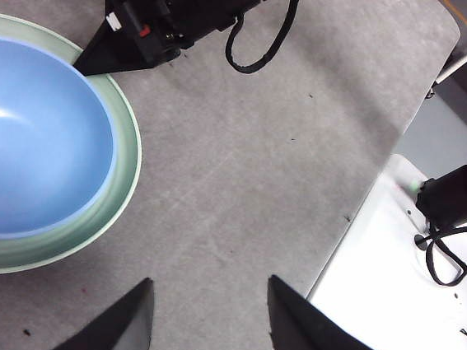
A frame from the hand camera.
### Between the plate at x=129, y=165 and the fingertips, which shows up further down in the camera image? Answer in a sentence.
The fingertips are further down in the camera image.

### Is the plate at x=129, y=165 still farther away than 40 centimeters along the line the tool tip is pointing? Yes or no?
No.

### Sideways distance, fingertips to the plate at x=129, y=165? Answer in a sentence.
I'd say 6.5 centimeters left.

